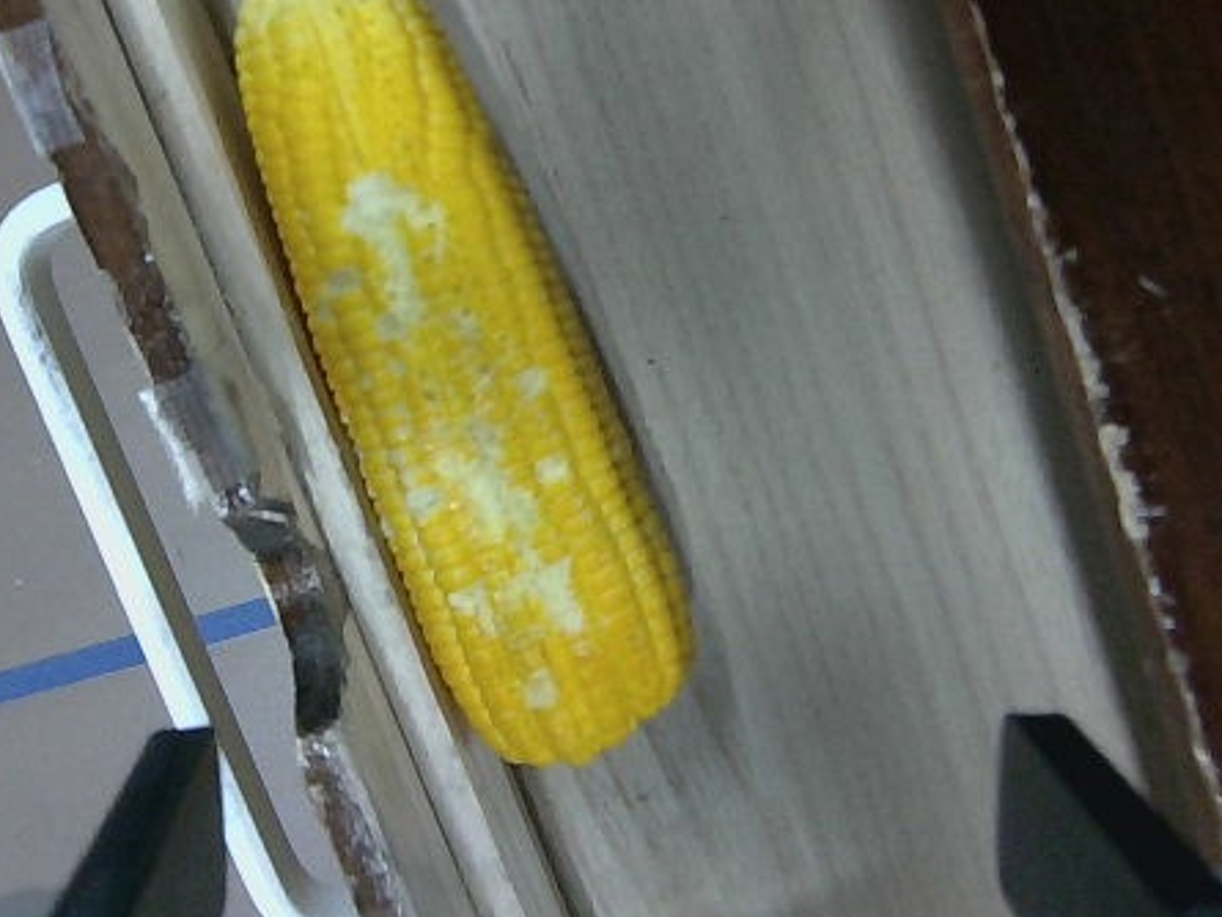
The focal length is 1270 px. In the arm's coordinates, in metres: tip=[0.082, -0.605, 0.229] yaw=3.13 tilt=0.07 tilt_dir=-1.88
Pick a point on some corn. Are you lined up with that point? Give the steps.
Corn: at (523, 525)
Where the gripper would land: (566, 590)
Offset right in the picture ≈ -0.007 m
Offset up in the picture ≈ 0.012 m
Picture right, in the arm's axes = (cos(yaw), sin(yaw)) = (cos(3.13), sin(3.13)) = (-1.000, 0.012)
Picture up, in the arm's axes = (-sin(yaw), cos(yaw)) = (-0.012, -1.000)
Move = offset right · picture right + offset up · picture up = -0.007 · (-1.000, 0.012) + 0.012 · (-0.012, -1.000) = (0.007, -0.012) m
Target = tip + move = (0.082, -0.605) + (0.007, -0.012) = (0.089, -0.617) m
Distance to move = √(0.007² + (-0.012)²) = 0.014 m
Lined up (within 0.02 m)? 0.014 < 0.02, so yes
